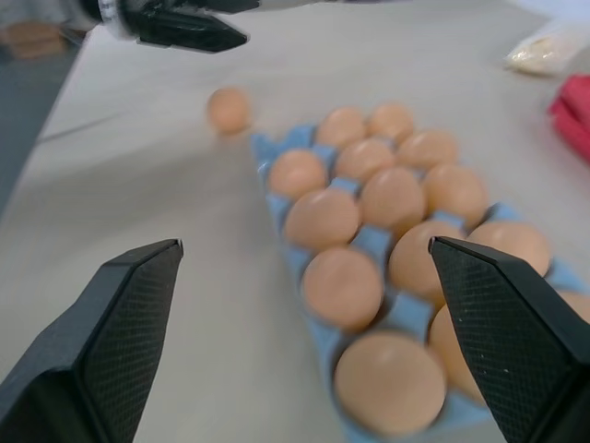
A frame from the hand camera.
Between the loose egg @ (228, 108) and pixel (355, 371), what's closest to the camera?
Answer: pixel (355, 371)
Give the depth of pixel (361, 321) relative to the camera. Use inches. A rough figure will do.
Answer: 7
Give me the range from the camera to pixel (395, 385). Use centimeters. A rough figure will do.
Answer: 15
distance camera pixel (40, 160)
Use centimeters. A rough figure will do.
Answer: 34
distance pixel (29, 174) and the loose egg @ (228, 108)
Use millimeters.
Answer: 188
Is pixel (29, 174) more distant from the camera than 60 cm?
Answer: No.
